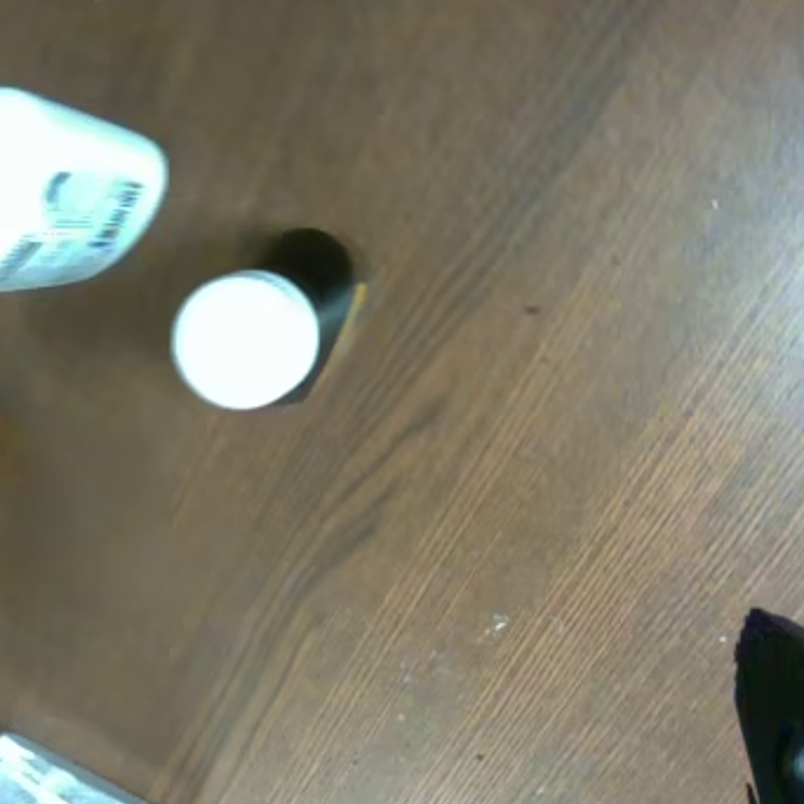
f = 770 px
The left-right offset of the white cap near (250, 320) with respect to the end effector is 1.4 cm to the left.
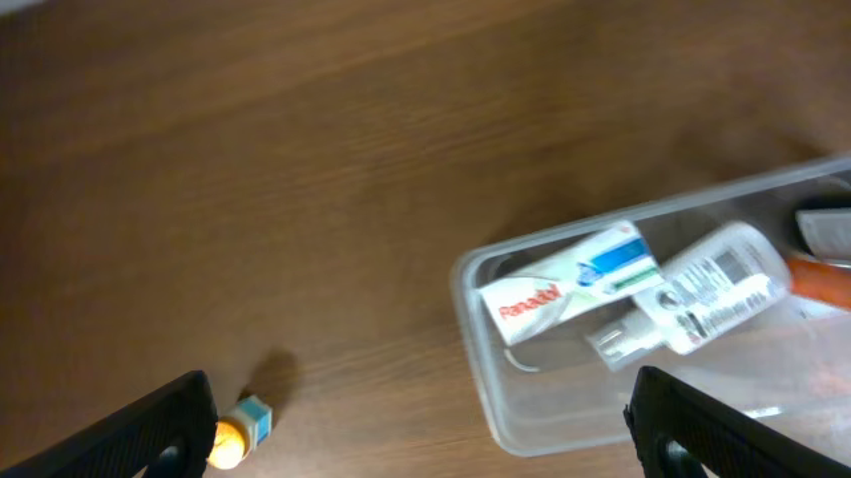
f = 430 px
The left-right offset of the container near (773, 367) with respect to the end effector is 27.4 cm to the right.
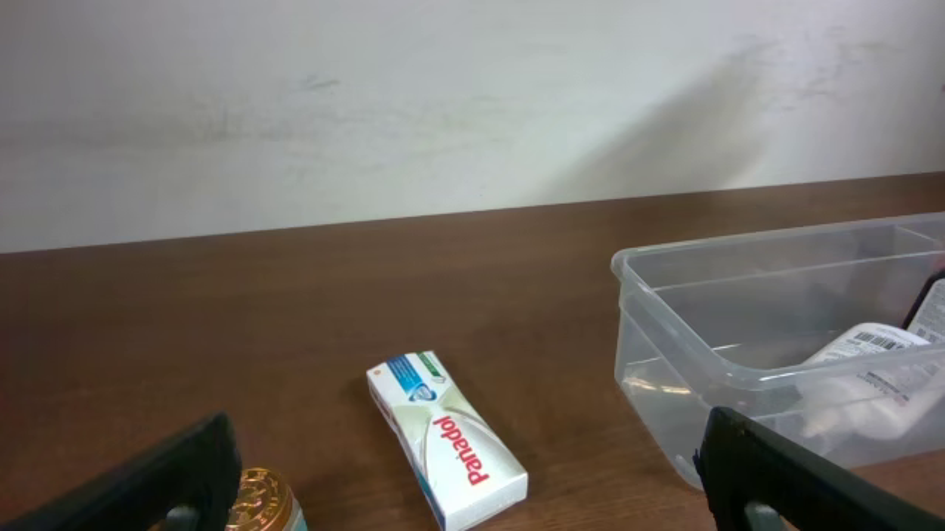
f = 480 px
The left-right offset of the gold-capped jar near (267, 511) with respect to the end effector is 9.0 cm to the left.
